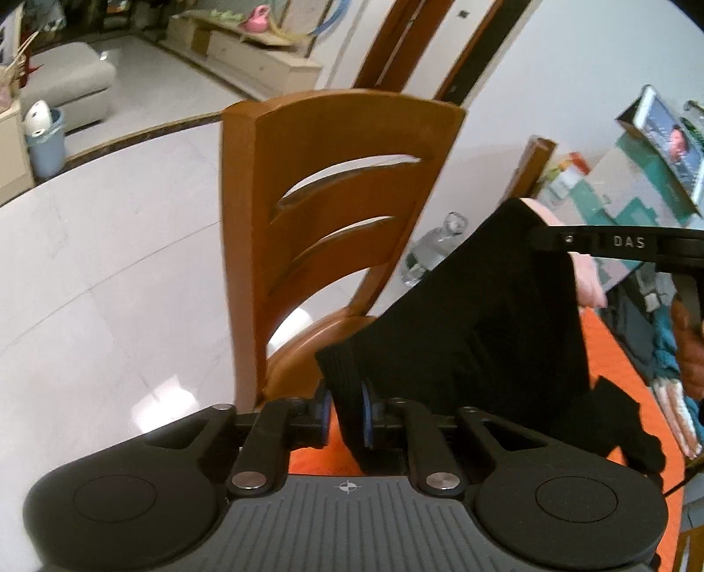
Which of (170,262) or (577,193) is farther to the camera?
(170,262)

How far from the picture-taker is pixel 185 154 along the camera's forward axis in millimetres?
1452

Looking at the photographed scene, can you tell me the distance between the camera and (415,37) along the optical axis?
246.5 centimetres

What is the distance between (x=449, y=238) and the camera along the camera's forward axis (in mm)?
1332

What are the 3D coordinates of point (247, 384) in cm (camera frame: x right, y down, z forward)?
(-15.3, 11.9, 48.2)

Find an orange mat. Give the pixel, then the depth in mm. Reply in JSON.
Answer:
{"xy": [616, 357], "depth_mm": 465}

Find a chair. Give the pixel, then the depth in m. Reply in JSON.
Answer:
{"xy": [326, 229], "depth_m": 0.434}

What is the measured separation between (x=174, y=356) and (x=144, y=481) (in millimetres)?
1017

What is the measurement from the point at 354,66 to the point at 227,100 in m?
1.103

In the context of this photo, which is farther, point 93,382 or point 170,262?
point 170,262

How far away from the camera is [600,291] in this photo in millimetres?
383

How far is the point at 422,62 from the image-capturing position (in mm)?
2658

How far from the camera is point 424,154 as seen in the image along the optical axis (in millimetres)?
469

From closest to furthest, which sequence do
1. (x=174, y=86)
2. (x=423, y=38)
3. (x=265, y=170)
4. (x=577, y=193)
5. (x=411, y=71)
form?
(x=265, y=170) < (x=577, y=193) < (x=174, y=86) < (x=423, y=38) < (x=411, y=71)

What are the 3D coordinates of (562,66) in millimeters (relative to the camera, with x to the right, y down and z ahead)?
(748, -835, 720)

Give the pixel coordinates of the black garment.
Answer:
(484,335)

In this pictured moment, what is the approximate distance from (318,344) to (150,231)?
3.106ft

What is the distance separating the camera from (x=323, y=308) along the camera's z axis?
1257 mm

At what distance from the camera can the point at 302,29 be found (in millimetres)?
1965

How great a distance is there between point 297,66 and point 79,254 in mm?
1976
